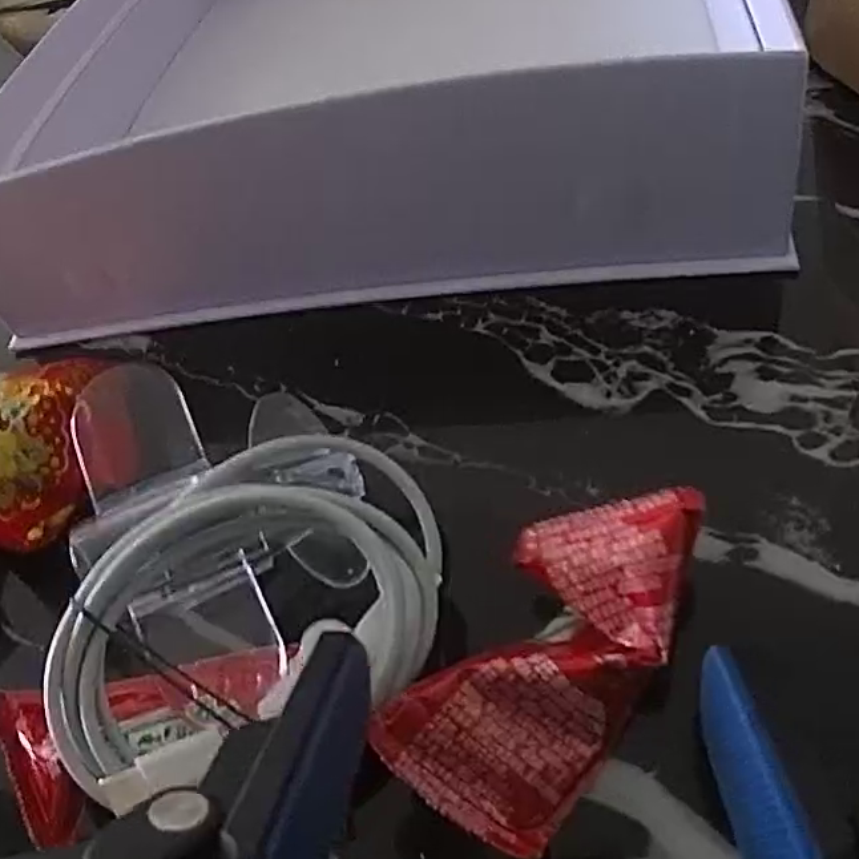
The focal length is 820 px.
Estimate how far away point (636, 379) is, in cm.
17.4
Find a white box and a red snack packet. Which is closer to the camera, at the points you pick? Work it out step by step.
White box: at (452, 17), depth ≈ 26.8 cm
Red snack packet: at (504, 738), depth ≈ 12.5 cm
Comparison: 12.5 < 26.8
Answer: red snack packet
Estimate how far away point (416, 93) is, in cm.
14.9
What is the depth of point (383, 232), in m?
0.180
